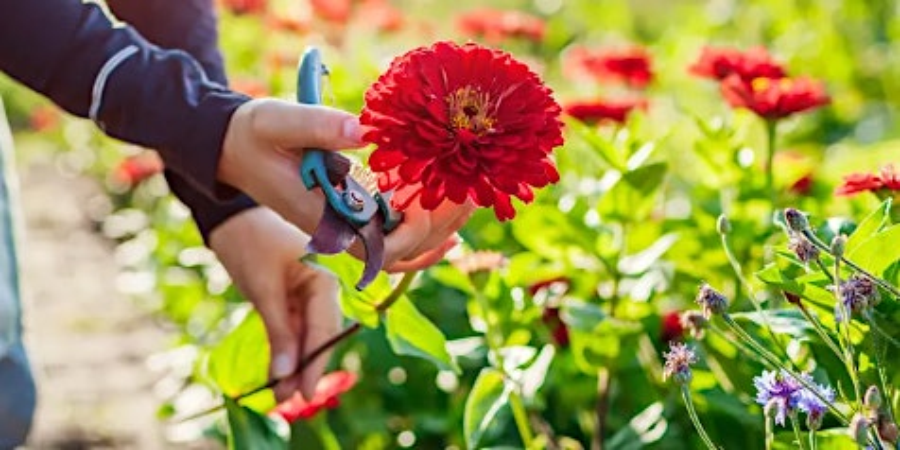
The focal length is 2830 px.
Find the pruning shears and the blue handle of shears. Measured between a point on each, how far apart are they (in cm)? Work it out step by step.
Pruning shears: at (343, 190), depth: about 171.5 cm
Blue handle of shears: at (318, 155), depth: about 172.3 cm
Difference in the image plane: about 2.6 cm
Depth difference = 172.3 - 171.5 = 0.8 cm
Straight-line distance = sqrt(difference in the image plane^2 + depth difference^2) = sqrt(2.6^2 + 0.8^2) = 2.7 cm
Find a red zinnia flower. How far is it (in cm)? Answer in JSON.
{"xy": [462, 127], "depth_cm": 161.2}
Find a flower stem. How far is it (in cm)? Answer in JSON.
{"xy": [320, 348], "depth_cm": 202.2}
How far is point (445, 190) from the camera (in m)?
1.621
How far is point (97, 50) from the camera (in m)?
1.822
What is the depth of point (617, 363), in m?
2.215
